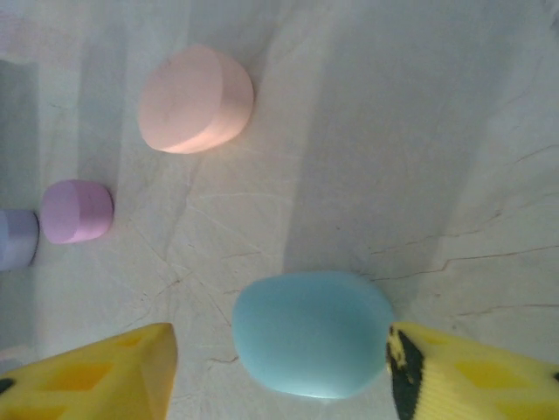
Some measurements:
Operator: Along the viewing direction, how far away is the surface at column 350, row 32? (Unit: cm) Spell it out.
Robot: Thirteen centimetres
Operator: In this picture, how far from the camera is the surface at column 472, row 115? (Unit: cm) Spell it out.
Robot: Eleven centimetres
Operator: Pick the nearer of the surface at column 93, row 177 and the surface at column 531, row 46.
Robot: The surface at column 531, row 46
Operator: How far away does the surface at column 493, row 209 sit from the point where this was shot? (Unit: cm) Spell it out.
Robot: Ten centimetres
